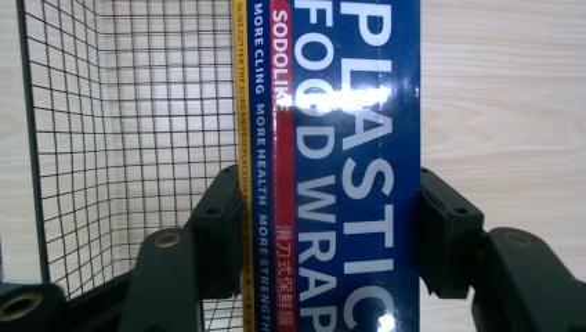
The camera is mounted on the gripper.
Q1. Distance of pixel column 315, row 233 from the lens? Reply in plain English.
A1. Approximately 7.8 centimeters.

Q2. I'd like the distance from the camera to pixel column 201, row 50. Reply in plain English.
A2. Roughly 23.8 centimeters from the viewpoint.

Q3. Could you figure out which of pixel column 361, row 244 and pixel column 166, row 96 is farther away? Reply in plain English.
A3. I'd go with pixel column 166, row 96.

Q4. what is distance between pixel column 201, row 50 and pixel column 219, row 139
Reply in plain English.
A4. The distance is about 7.1 centimeters.

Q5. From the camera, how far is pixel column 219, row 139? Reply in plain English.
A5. Maybe 24.6 centimeters.

